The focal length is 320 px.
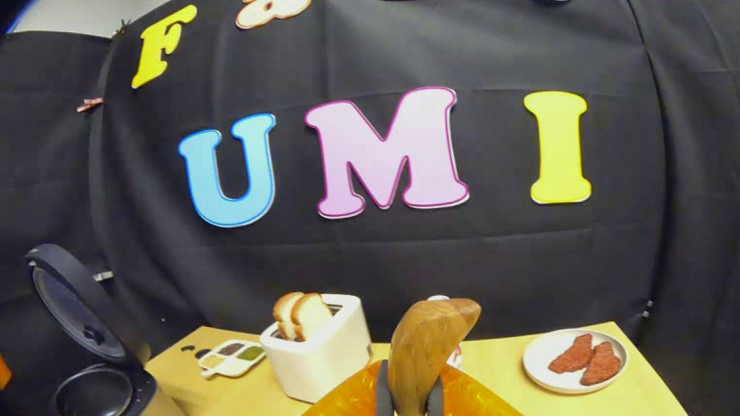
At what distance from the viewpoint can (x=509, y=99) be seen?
667 millimetres

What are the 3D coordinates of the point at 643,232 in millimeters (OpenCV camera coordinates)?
(758, 69, 623)

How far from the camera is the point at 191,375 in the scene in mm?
555

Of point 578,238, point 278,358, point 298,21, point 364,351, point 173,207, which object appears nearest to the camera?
point 278,358

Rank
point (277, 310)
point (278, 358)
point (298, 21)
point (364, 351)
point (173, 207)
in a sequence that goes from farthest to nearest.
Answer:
point (173, 207)
point (298, 21)
point (364, 351)
point (277, 310)
point (278, 358)

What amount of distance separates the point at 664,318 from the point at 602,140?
0.635 meters

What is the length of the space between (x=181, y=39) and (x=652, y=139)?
1.548 m

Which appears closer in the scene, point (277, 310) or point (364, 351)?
point (277, 310)

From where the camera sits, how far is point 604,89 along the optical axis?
24.03 inches

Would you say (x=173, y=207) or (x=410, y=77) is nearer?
(x=410, y=77)

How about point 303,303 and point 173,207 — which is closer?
point 303,303

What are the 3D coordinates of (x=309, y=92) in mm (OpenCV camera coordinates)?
(-160, -335, 744)

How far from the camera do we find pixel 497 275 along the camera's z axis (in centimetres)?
71.1

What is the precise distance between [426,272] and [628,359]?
0.518m

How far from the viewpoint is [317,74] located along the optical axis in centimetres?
73.7

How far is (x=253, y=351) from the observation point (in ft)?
2.173

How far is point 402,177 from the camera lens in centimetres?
73.1

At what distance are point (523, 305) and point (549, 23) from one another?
88.7 cm

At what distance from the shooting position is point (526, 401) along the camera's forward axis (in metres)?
0.378

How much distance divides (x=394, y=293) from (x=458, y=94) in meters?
0.580

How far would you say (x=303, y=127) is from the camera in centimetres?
75.6

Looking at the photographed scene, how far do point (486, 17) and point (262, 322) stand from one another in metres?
1.163

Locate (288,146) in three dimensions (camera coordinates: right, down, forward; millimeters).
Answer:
(-209, -176, 767)
